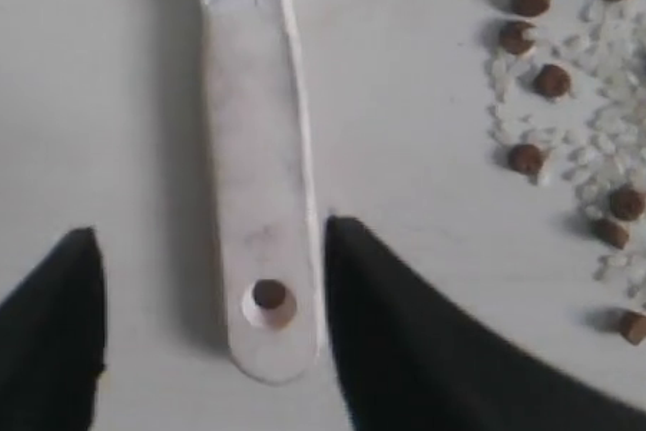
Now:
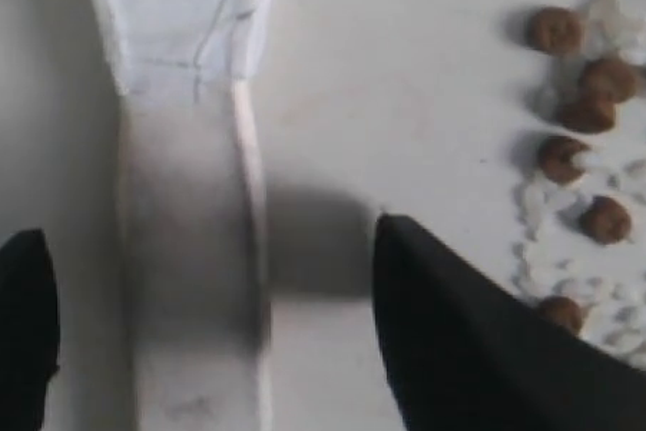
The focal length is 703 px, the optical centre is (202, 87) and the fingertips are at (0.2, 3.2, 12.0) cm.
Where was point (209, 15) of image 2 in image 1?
out of view
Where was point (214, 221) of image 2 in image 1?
[269, 91]
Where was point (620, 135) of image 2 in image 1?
[557, 16]
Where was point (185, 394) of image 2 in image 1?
[255, 225]
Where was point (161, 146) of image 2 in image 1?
[232, 38]
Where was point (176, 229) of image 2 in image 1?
[244, 99]
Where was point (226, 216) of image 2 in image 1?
[278, 88]
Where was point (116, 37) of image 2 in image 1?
out of view
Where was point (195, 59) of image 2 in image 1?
out of view
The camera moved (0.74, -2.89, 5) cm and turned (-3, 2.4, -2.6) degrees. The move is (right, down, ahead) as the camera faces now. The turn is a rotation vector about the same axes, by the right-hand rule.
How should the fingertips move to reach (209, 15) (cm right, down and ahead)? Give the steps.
Match in image 1: out of view, so can't triangulate
Depth ~ 10.5 cm
Right of the camera = (x - centre x) * depth / focal length = (209 - 202) * 10.5 / 703 = 0.1 cm
Down from the camera = (y - centre y) * depth / focal length = (15 - 87) * 10.5 / 703 = -1.1 cm
Offset = (right, down, depth) - fingertips = (0.1, -1.1, 10.5) - (0.2, 3.2, 12.0) = (-0.1, -4.3, -1.5) cm
Between the fingers? no
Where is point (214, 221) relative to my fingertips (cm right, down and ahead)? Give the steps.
Match in image 1: (269, 91)
Lens distortion: small
Corrected for the turn = (269, 91) rotated by (3, -2.4, 2.6) degrees = (240, 57)
Parallax in y = 57 - 221 = -164 px
Pixels from centre = 57 - 87 = -30 px
Depth = (focal length * move down - pixels from centre * move ahead) / parallax = (703 * (-2.89) - (-30) * 5) / (-164) = (-2031.67 - (-150)) / (-164) = -1881.67 / (-164) = 11.5 cm
Right of the camera = (x - centre x) * depth / focal length = (214 - 202) * 11.5 / 703 = 0.2 cm
Down from the camera = (y - centre y) * depth / focal length = (221 - 87) * 11.5 / 703 = 2.2 cm
Offset = (right, down, depth) - fingertips = (0.2, 2.2, 11.5) - (0.2, 3.2, 12.0) = (0.0, -1.0, -0.5) cm
Between the fingers? maybe
